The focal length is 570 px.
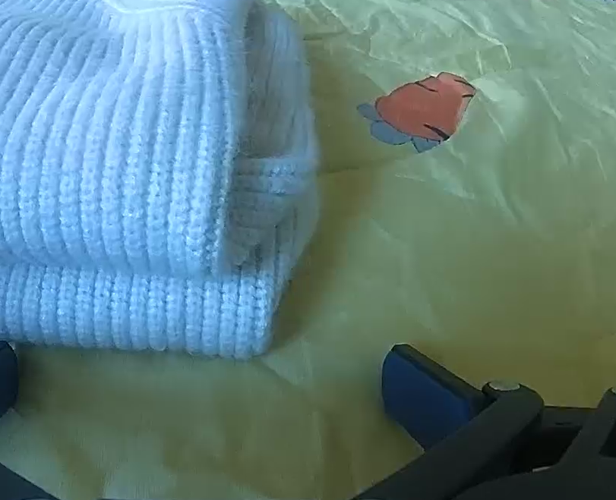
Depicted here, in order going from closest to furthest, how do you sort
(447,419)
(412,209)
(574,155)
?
(447,419) → (412,209) → (574,155)

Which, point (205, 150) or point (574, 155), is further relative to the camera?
point (574, 155)

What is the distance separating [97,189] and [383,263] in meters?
0.101

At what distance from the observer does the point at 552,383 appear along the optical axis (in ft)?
0.506

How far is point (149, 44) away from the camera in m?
0.143

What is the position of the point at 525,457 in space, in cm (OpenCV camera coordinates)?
(3.8, 3.5, 8.7)

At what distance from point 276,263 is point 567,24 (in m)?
0.444

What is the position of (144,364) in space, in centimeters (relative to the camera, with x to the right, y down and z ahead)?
(-4.2, 3.0, 14.1)

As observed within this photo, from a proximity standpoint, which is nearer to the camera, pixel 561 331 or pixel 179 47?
pixel 179 47

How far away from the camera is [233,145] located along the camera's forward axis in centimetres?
12.1

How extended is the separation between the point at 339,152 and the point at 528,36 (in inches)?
10.12

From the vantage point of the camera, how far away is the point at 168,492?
117 mm

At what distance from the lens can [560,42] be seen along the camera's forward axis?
39.7 centimetres

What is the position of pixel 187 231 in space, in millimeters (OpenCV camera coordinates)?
(-24, -4, 114)

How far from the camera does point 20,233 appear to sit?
113 millimetres

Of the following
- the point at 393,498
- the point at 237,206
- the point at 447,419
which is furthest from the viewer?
the point at 237,206

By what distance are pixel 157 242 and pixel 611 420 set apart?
94 mm

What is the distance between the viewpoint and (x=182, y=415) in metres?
0.132

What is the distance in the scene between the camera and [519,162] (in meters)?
0.242

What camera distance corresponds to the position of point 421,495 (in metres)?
0.066

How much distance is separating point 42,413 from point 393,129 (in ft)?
0.625

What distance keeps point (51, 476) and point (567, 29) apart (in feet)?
1.620

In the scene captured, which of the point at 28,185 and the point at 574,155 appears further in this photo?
the point at 574,155
